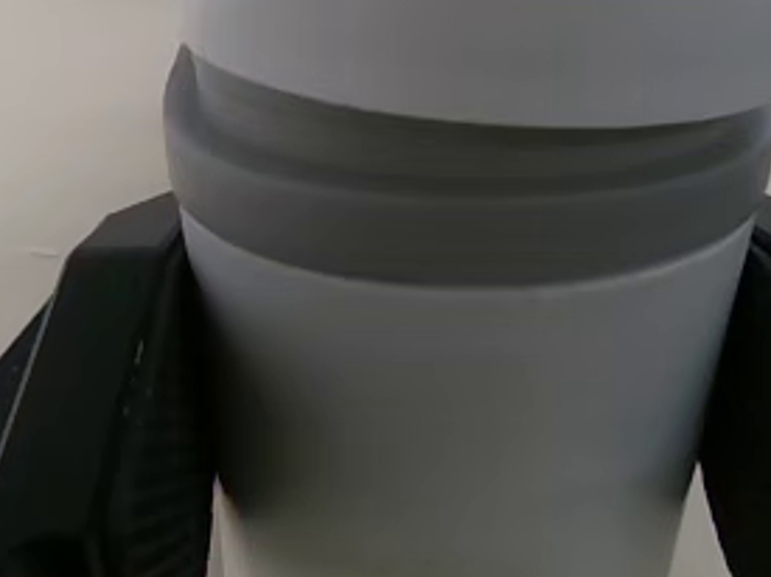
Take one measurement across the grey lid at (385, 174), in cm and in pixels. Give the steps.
Actual size: about 3.8 cm
Edge pixels: (168, 154), (752, 210)
Size in pixels = sqrt((752 - 168)^2 + (210 - 154)^2) = 587 px
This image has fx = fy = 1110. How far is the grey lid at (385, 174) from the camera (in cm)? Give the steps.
Depth = focal length * actual size / size in pixels = 1110 * 3.8 / 587 = 7.2 cm
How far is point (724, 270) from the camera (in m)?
0.07
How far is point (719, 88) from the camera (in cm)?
6.5
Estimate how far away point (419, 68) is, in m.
0.06
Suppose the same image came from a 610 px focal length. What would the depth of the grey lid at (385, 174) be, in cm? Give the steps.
Depth = focal length * actual size / size in pixels = 610 * 3.8 / 587 = 3.9 cm
